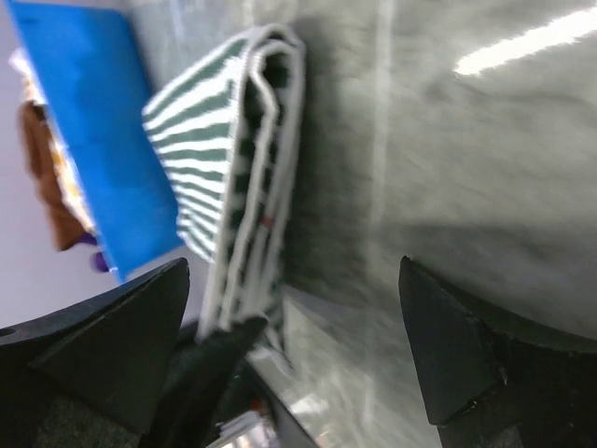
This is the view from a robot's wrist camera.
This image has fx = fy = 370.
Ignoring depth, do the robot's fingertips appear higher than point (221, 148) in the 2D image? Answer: no
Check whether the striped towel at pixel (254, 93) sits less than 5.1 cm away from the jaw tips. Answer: no
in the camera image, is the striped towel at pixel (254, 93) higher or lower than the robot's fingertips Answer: higher
